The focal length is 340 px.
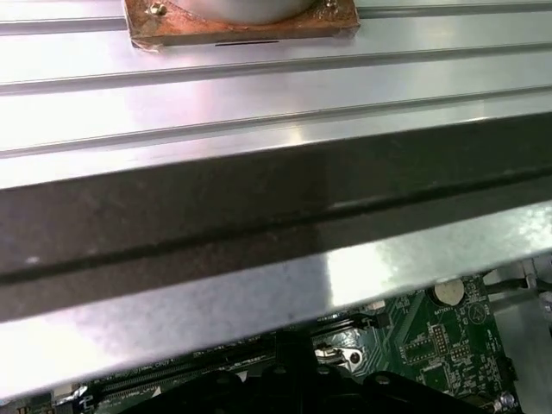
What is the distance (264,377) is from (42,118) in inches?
7.54

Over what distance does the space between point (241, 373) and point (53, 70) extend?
20.4 cm

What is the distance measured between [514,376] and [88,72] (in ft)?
1.023

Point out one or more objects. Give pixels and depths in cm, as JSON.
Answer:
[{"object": "motherboard", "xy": [431, 337], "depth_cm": 19.8}]

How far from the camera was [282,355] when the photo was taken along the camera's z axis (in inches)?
4.85

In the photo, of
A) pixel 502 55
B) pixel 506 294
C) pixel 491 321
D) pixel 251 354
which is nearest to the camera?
pixel 251 354

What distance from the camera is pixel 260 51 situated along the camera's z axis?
231mm

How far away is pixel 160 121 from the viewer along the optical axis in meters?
0.211

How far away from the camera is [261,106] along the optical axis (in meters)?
0.226

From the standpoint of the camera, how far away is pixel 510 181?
0.143 ft

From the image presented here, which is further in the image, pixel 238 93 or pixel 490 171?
pixel 238 93

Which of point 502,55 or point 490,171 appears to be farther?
point 502,55

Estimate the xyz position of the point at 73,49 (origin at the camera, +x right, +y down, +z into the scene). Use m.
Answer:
(-0.122, -0.098, 0.205)

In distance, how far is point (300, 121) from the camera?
0.229m

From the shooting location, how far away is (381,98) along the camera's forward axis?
0.245m

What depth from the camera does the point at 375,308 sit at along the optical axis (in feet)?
0.577

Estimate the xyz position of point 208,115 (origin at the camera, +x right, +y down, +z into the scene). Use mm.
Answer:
(-42, -61, 218)
